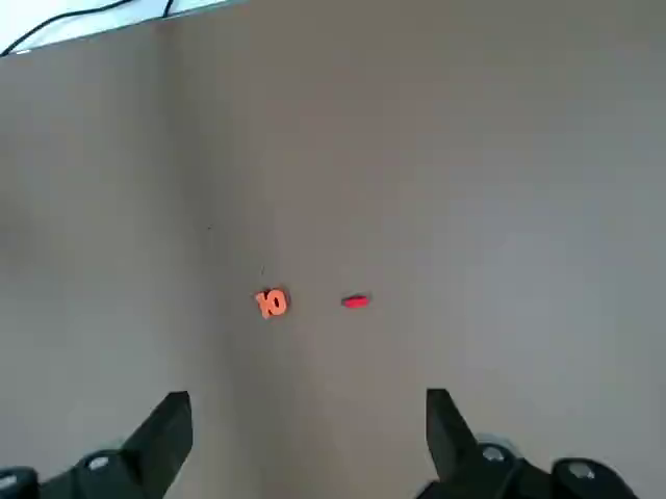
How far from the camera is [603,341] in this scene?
0.61 m

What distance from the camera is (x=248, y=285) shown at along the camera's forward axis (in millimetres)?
599

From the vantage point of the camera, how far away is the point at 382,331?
60.6 centimetres

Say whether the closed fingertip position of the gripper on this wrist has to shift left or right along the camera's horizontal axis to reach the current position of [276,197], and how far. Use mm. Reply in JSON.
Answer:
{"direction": "left", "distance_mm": 77}

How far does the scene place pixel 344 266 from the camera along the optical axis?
59.9 cm

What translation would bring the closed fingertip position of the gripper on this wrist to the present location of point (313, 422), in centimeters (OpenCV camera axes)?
(-2.3, 20.8, 45.8)

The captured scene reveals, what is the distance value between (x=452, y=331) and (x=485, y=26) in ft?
1.47

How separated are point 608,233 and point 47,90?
2.791 feet

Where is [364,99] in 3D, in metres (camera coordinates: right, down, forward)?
(0.044, -0.221, 0.583)

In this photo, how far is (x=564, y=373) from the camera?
61.4 cm

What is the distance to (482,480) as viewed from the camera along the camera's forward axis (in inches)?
3.40

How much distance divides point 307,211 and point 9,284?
45.5 centimetres

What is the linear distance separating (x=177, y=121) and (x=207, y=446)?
1.612 feet

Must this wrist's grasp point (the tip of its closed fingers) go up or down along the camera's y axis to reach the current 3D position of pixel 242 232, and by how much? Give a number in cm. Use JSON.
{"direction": "up", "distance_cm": 8.3}

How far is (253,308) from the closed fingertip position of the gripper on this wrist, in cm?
46.1

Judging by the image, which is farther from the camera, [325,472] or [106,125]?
[325,472]

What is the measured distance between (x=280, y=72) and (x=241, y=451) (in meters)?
0.57

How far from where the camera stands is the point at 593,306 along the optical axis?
608 millimetres

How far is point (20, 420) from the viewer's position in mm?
606

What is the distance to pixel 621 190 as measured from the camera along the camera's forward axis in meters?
0.60

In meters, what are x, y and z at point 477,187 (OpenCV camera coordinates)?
(0.211, -0.094, 0.593)

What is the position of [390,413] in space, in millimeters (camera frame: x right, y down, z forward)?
(86, 248, 615)

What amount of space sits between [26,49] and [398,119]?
21.26 inches
